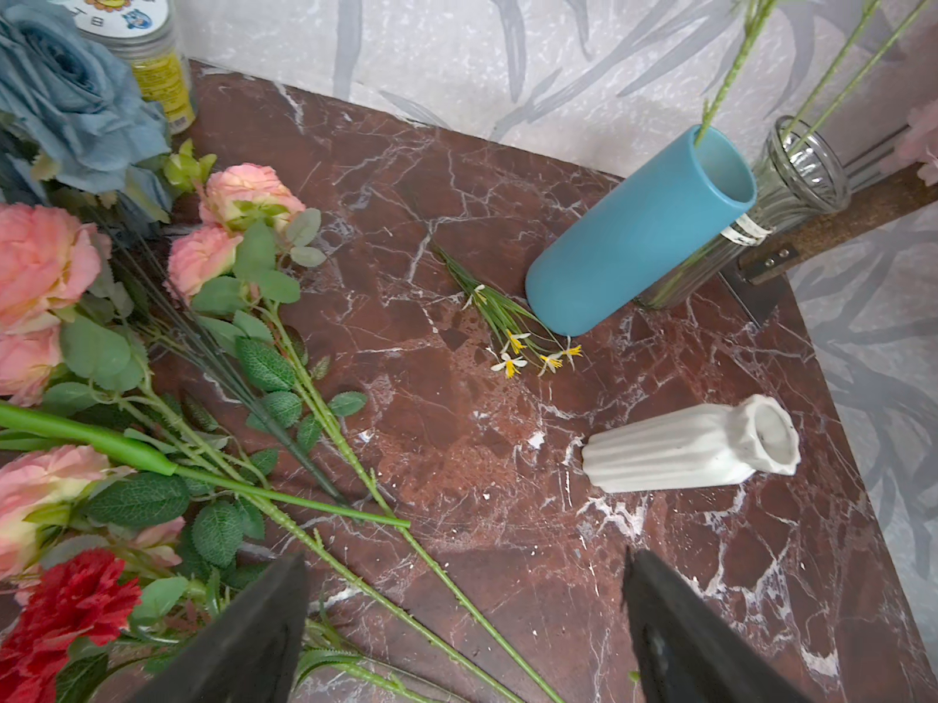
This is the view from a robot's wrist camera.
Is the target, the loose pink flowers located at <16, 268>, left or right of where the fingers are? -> left
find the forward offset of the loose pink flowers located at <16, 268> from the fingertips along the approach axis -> approx. 13.3 cm
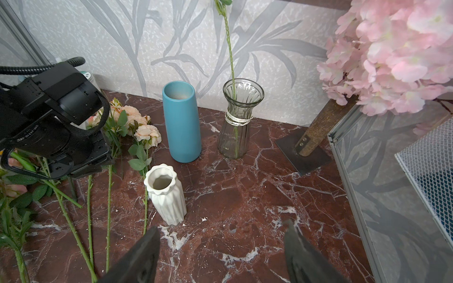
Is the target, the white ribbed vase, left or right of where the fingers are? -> left
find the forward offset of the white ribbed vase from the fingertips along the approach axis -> approx. 14.4 cm
